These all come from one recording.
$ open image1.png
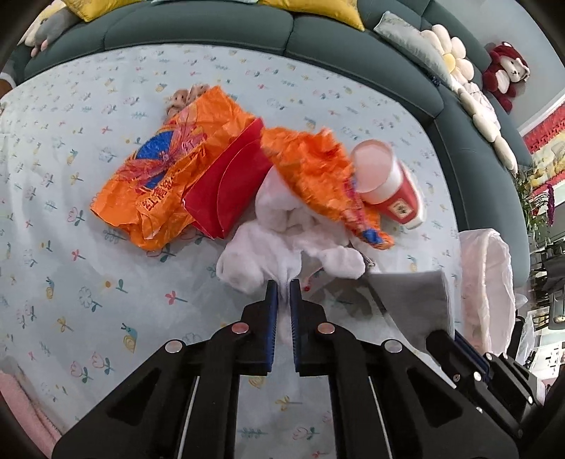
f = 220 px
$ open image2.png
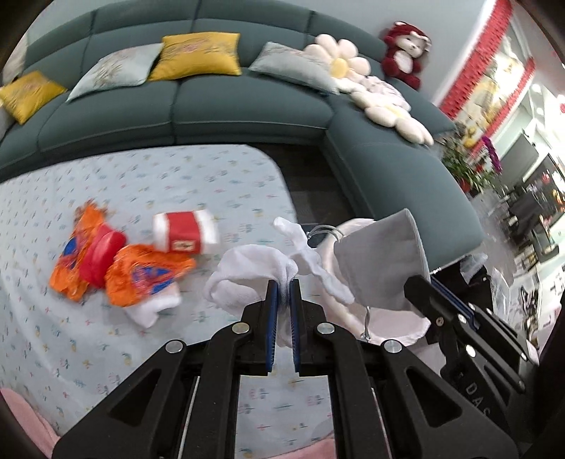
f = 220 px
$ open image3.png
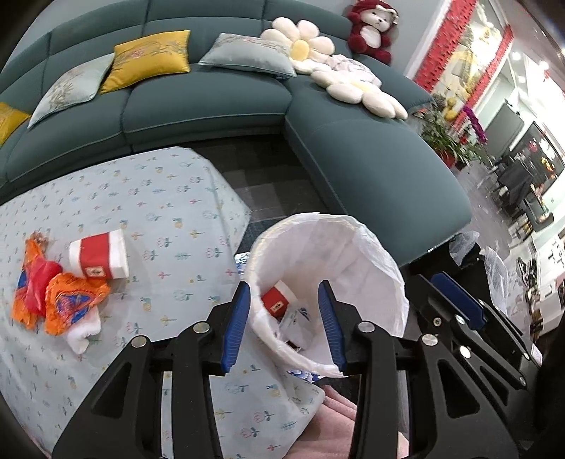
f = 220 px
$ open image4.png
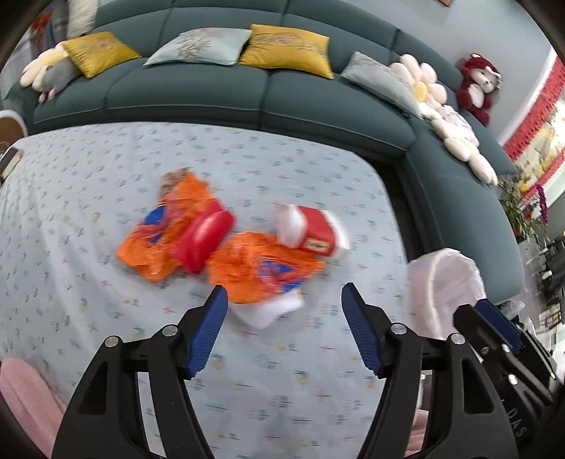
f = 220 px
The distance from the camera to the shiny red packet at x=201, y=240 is 0.238 m.
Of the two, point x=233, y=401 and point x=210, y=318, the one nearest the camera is point x=210, y=318.
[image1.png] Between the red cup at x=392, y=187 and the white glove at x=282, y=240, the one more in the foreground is the white glove.
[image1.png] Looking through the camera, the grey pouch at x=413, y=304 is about 0.121 m away.
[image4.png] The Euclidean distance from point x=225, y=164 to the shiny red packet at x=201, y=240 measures 0.173 m.
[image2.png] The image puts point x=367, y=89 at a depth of 1.160 m.
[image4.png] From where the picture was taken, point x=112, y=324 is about 0.184 m away.
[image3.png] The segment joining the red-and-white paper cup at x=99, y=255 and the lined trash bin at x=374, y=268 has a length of 0.422 m.
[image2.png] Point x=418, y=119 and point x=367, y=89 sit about 0.411 m from each other.
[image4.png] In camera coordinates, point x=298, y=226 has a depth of 0.254 m.
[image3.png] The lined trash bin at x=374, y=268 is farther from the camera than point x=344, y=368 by 0.287 m.
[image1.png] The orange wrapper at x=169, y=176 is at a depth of 0.147 m.
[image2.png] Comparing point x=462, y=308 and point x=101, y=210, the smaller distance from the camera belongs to point x=462, y=308.
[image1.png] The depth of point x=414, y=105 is 0.659 m.
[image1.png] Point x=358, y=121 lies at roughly 0.261 m from the camera.
